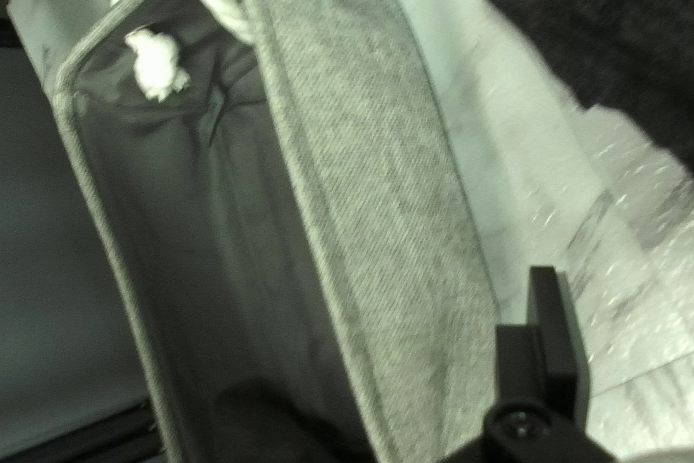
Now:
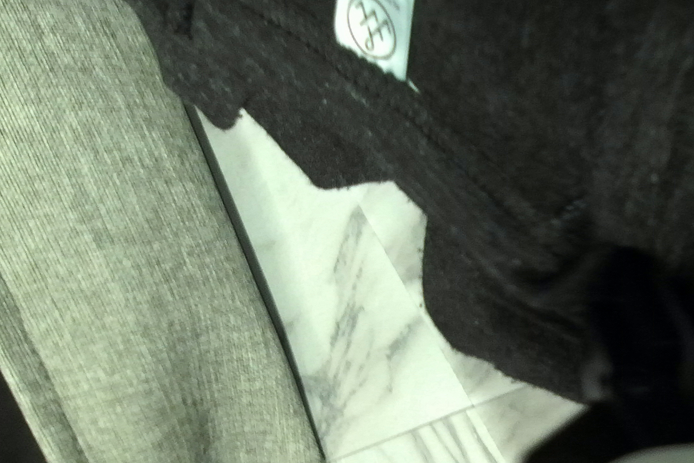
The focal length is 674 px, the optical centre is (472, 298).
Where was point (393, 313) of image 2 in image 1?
[626, 278]
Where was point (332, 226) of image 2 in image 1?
[576, 208]
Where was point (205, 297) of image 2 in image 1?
[464, 264]
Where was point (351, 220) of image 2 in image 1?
[598, 201]
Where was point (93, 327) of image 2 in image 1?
[395, 275]
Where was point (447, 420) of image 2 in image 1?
[668, 366]
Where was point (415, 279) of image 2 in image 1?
[659, 245]
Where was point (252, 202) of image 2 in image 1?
[488, 196]
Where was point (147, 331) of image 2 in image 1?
[430, 283]
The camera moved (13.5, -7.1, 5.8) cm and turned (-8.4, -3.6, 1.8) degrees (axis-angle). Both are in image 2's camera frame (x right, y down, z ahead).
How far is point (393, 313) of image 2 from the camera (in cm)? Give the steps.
In image 1: (626, 278)
Lens distortion: small
Without the rotation = (626, 278) rotated by (8.4, 3.6, -1.8) degrees = (672, 171)
Shift in x = 672 - 393 = 279 px
Pixels from centre = 672 - 472 = 200 px
Depth = (focal length · move right - pixels from centre · move ahead) / shift = (674 · 13.5 - 200 · 5.8) / 279 = (9099 - 1160) / 279 = 7939 / 279 = 28.5 cm
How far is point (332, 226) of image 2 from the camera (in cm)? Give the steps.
In image 1: (576, 208)
Lens distortion: small
Without the rotation = (576, 208) rotated by (8.4, 3.6, -1.8) degrees = (619, 99)
Shift in x = 619 - 332 = 287 px
Pixels from centre = 619 - 472 = 147 px
Depth = (focal length · move right - pixels from centre · move ahead) / shift = (674 · 13.5 - 147 · 5.8) / 287 = (9099 - 852.6) / 287 = 8246.4 / 287 = 28.7 cm
